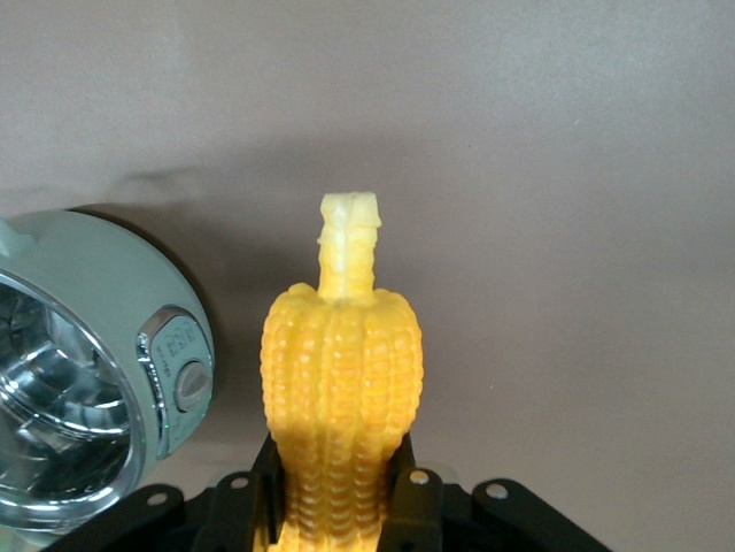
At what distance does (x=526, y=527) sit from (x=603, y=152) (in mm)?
315

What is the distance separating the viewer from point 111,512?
0.339 ft

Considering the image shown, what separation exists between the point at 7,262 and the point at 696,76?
48.2 centimetres

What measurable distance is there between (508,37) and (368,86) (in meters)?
0.106

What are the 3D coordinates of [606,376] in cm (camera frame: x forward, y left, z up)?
(40.1, -21.5, -9.0)

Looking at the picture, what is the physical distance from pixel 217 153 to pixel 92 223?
0.376ft

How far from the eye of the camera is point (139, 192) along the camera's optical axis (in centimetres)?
38.8

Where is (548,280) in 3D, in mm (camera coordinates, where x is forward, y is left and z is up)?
(374, -150, -2)

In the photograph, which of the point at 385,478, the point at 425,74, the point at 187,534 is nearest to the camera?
the point at 187,534

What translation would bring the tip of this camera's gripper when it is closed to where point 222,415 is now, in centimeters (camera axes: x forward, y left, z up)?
(30.6, 14.6, -8.6)

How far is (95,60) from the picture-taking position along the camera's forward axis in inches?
13.85

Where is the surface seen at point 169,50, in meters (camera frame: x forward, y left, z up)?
(0.343, 0.156, 0.177)

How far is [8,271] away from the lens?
280mm

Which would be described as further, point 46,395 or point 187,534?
point 46,395

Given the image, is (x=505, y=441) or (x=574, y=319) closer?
(x=574, y=319)

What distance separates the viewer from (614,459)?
43.2 centimetres

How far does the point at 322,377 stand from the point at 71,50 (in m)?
0.384

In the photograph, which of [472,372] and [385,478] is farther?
[472,372]

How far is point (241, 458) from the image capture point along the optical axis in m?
0.488

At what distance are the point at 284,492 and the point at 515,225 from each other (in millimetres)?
290

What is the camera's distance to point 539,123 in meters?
0.331

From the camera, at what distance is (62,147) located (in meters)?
0.381

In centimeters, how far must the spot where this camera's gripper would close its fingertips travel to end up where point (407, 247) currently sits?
23.5

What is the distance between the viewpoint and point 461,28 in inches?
12.39

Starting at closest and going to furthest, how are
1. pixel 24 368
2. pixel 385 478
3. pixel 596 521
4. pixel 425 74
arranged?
pixel 385 478 → pixel 425 74 → pixel 24 368 → pixel 596 521

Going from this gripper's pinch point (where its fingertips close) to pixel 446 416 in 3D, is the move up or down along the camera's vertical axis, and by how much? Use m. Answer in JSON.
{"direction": "down", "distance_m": 0.077}

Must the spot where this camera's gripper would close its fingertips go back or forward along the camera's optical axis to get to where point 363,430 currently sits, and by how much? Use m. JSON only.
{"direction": "back", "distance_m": 0.041}
